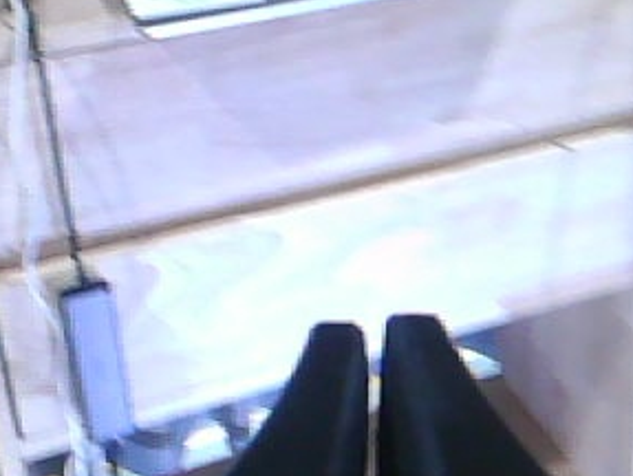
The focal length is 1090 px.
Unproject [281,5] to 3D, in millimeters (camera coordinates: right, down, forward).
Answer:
(-22, -146, 679)

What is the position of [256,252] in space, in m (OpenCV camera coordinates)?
(-0.044, 0.010, 0.820)

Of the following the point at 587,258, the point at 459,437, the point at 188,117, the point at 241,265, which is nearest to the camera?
the point at 459,437

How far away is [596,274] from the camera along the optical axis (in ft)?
3.09

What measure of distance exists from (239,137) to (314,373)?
2.223 feet

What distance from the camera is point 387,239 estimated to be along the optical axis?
2.809 feet

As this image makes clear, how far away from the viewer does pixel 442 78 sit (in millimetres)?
808

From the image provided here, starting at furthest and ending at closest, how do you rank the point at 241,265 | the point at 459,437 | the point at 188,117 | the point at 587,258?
the point at 587,258
the point at 241,265
the point at 188,117
the point at 459,437

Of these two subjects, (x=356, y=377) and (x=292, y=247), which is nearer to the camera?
(x=356, y=377)

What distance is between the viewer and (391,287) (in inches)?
34.59

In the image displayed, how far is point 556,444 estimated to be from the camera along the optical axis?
4.265 feet

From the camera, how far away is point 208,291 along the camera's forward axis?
822 millimetres

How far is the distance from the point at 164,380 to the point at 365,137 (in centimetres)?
23.7

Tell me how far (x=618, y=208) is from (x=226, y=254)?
0.34 metres

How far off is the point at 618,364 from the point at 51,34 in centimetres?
68.6

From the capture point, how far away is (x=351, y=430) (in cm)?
9.4

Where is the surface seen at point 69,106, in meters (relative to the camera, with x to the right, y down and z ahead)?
(-0.161, -0.086, 0.720)

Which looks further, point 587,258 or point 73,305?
point 587,258

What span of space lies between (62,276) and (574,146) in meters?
0.41

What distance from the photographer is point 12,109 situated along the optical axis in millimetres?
706

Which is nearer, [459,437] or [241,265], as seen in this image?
[459,437]

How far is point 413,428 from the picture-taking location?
3.73 inches

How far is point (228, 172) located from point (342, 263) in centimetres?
12.6
